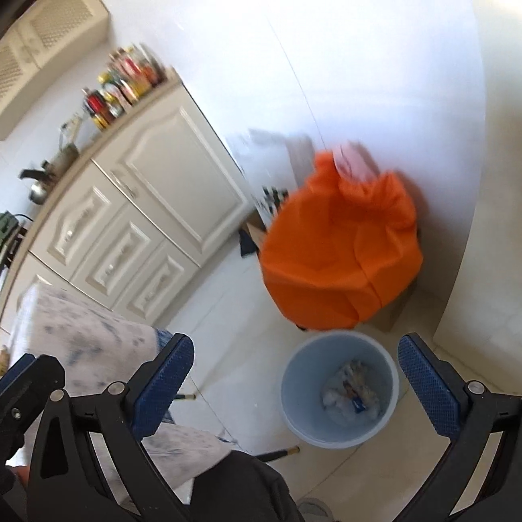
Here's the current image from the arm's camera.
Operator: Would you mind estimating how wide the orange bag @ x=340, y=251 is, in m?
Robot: Approximately 0.290 meters.
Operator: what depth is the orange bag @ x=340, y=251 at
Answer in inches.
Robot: 19.9 inches.
